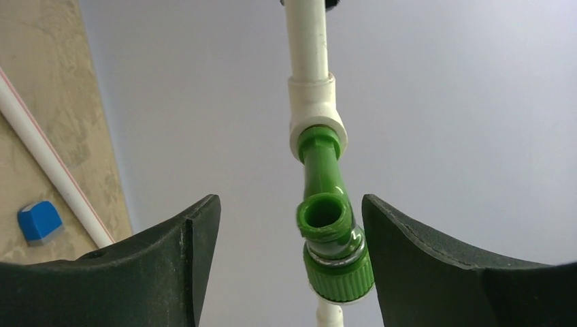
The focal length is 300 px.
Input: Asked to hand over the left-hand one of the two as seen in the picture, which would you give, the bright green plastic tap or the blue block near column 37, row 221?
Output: the blue block
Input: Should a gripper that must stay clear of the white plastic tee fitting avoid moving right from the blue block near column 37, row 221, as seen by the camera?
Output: yes
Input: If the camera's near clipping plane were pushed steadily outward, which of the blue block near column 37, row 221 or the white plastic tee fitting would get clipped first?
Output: the white plastic tee fitting
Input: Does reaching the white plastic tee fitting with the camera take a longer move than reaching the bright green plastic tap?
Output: yes
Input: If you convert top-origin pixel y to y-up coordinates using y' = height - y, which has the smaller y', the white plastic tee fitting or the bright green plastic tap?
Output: the bright green plastic tap
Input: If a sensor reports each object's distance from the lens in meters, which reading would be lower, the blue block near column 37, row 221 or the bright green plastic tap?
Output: the bright green plastic tap
